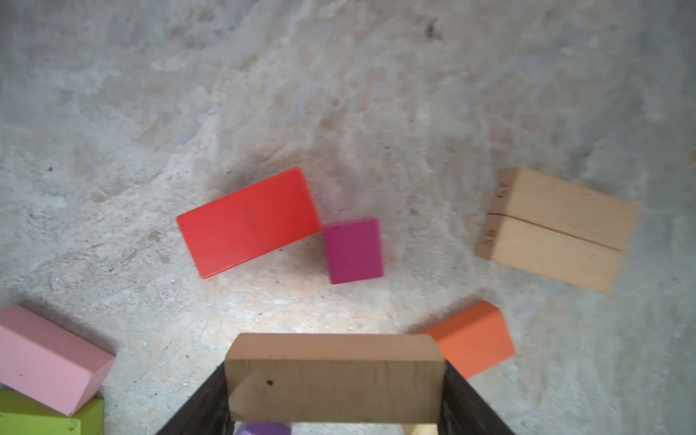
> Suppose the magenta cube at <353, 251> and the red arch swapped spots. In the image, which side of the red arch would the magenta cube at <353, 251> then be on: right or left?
left
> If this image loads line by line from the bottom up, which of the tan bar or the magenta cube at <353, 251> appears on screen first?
the tan bar
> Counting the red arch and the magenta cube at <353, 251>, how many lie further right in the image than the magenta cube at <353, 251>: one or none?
none
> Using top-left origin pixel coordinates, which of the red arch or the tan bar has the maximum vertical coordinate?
the tan bar
